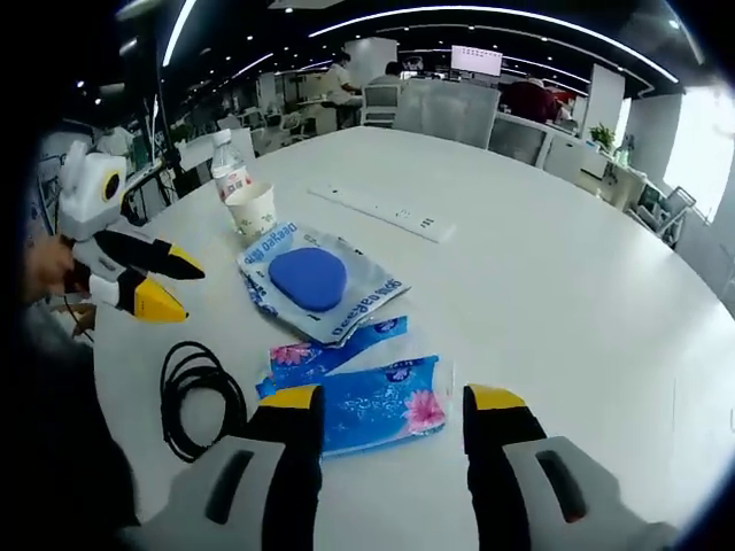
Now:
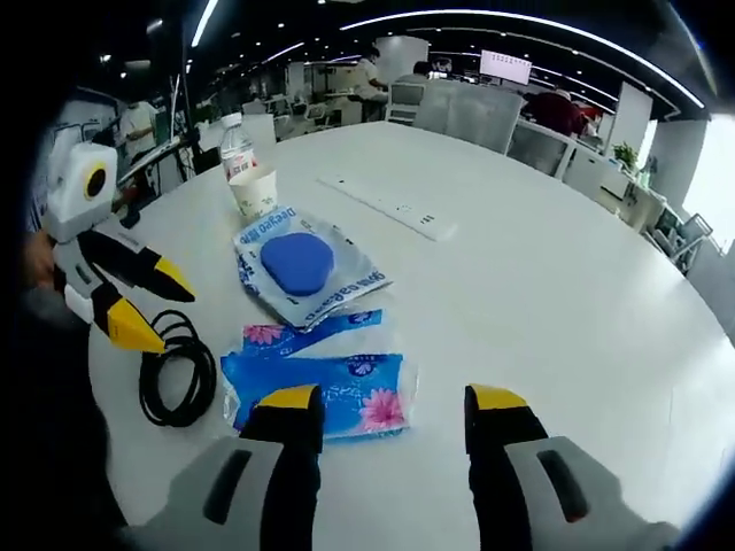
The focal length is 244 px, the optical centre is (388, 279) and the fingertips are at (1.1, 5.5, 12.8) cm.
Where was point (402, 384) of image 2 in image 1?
[437, 383]
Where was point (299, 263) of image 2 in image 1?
[311, 278]
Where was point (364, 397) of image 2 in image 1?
[406, 400]
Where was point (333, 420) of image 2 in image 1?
[380, 426]
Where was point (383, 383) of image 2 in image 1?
[421, 385]
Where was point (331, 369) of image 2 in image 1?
[368, 378]
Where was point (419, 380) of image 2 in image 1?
[455, 376]
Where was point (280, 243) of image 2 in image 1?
[288, 260]
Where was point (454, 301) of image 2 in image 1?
[467, 300]
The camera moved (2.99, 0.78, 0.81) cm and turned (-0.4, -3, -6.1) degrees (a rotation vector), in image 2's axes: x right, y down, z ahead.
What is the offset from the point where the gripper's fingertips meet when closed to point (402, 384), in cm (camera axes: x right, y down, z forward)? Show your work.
Match in image 1: (437, 383)
Lens distortion: small
Without the rotation = (437, 383) rotated by (0.4, 3, 6.1) degrees = (439, 387)
Shift in x = 439 - 402 = 37 px
Pixels from centre = 439 - 388 = 51 px
Depth = (focal length × move right - pixels from centre × move ahead) / shift = (244 × 2.99 - 51 × 0.81) / 37 = (729.56 - 41.31) / 37 = 688.25 / 37 = 18.6 cm
Right of the camera ≈ 1.2 cm
Down from the camera ≈ 8.6 cm
From the fingertips = (right, down, depth) - fingertips = (1.2, 8.6, 18.6) - (1.1, 5.5, 12.8) = (0.1, 3.1, 5.8) cm
Would closing now pinch that exact spot? no
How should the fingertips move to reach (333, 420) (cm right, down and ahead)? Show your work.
Match in image 1: (380, 426)
Lens distortion: too large to triangulate
Depth by eye ≈ 14.4 cm
Right of the camera ≈ -3.7 cm
Down from the camera ≈ 9.7 cm
From the fingertips = (right, down, depth) - fingertips = (-3.7, 9.7, 14.4) - (1.1, 5.5, 12.8) = (-4.8, 4.2, 1.6) cm
Would closing now pinch that exact spot? no
